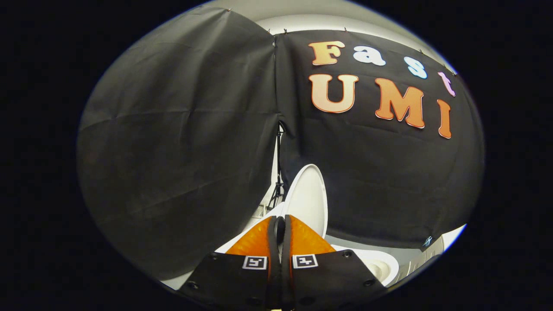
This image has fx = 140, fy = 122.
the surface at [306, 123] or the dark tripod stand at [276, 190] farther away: The dark tripod stand at [276, 190]
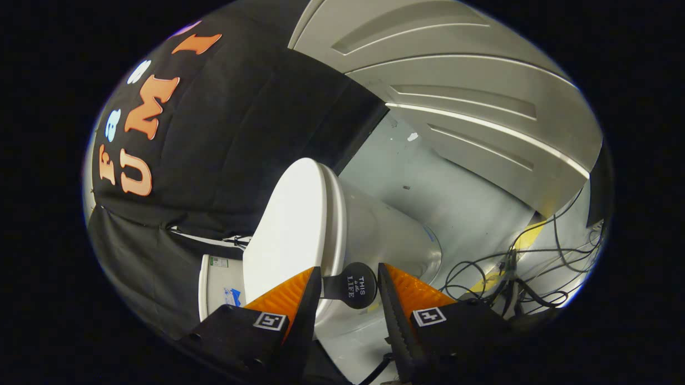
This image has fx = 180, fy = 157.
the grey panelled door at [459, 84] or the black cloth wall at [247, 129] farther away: The black cloth wall
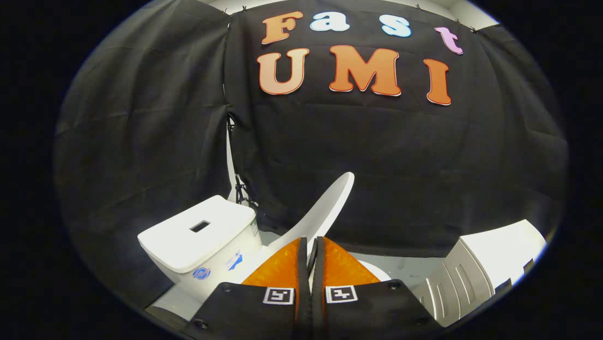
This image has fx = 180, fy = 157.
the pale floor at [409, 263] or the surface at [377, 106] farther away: The pale floor at [409, 263]
